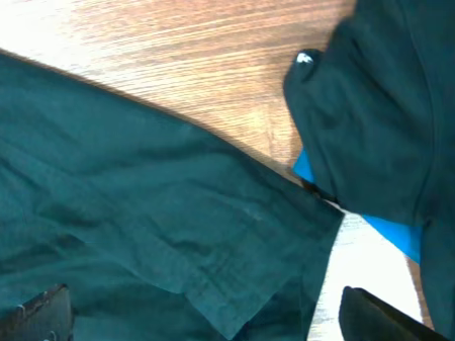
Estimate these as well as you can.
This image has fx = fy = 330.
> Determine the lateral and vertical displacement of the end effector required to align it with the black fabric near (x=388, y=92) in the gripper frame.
Right 13.0 cm / up 3.0 cm.
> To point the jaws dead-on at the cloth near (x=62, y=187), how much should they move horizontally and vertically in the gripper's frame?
Left 13.1 cm / down 5.1 cm.
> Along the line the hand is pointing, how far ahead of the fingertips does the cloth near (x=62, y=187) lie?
Approx. 18.0 cm.
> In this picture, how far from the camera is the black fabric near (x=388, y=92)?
Approx. 24.4 cm.
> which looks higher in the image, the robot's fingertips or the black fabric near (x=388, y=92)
The black fabric near (x=388, y=92).
